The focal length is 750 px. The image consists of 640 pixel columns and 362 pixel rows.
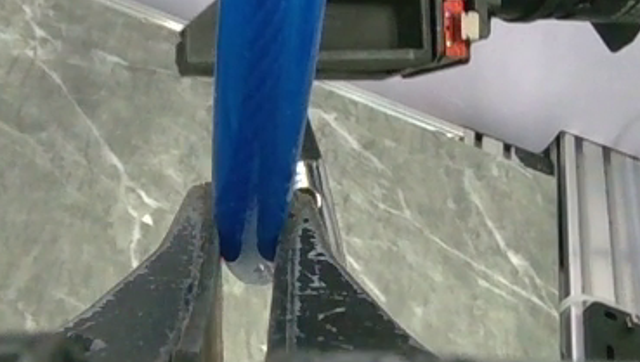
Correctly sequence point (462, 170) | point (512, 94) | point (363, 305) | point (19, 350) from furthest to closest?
point (512, 94), point (462, 170), point (363, 305), point (19, 350)

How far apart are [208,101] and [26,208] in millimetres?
177

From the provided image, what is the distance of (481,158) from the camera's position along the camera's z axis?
26.64 inches

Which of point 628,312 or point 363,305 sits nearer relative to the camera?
point 363,305

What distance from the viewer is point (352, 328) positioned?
0.270 ft

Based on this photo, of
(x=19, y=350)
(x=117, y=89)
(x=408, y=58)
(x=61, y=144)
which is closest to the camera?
(x=19, y=350)

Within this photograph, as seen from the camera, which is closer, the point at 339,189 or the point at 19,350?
the point at 19,350

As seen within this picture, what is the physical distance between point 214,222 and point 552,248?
0.564 m

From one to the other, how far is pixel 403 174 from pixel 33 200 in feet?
0.969

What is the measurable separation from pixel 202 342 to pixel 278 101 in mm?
34

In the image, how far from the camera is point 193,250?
0.351ft

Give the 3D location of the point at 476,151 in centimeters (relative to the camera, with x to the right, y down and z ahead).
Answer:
(14.0, -2.8, 68.1)

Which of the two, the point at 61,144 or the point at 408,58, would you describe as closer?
the point at 408,58

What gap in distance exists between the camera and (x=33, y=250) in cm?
48.8

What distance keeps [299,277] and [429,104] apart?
63.7 centimetres

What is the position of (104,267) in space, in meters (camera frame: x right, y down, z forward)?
(-0.142, 0.056, 0.496)

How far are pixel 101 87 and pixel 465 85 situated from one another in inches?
13.14

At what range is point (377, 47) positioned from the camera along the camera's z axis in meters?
0.255

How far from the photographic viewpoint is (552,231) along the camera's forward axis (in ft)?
2.132

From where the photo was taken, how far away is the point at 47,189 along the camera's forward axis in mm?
518

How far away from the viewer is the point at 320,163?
60.4cm

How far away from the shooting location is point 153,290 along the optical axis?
0.093 metres

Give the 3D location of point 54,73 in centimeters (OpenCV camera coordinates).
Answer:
(-21.1, -8.6, 58.1)
